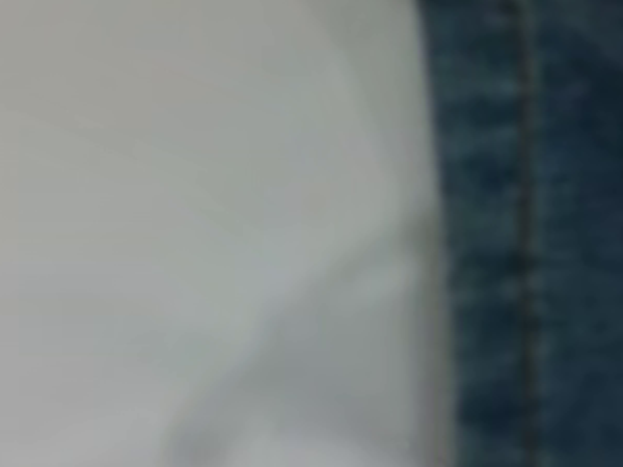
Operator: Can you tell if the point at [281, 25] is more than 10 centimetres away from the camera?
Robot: Yes.
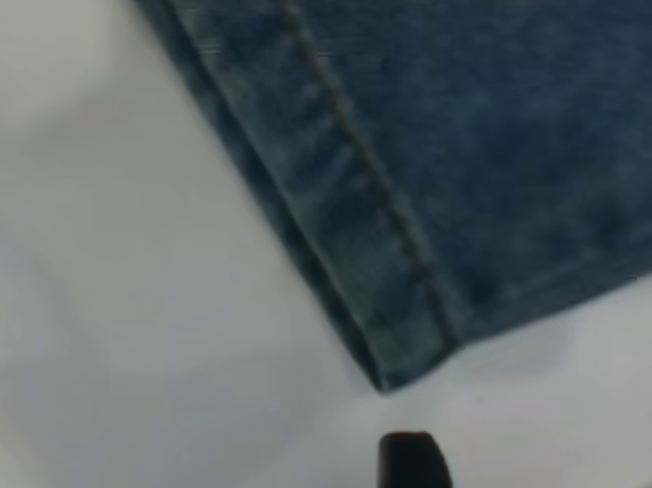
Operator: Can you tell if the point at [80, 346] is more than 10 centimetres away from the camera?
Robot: Yes.
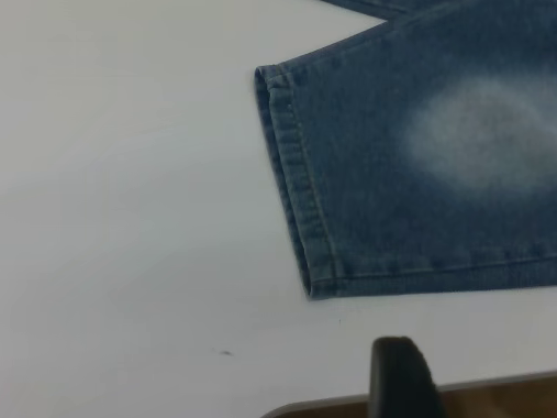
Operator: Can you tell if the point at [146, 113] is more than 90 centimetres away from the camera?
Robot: No.
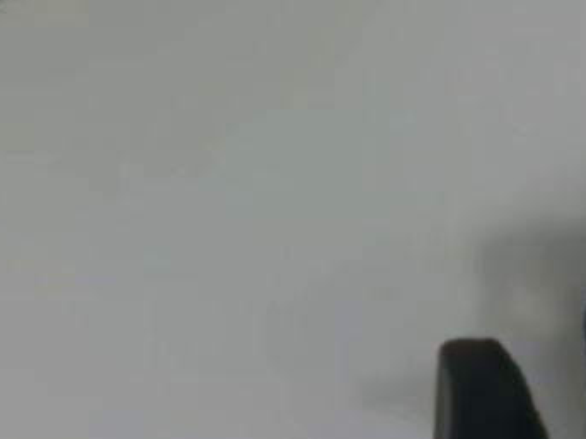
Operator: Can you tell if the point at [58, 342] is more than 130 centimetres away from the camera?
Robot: No.
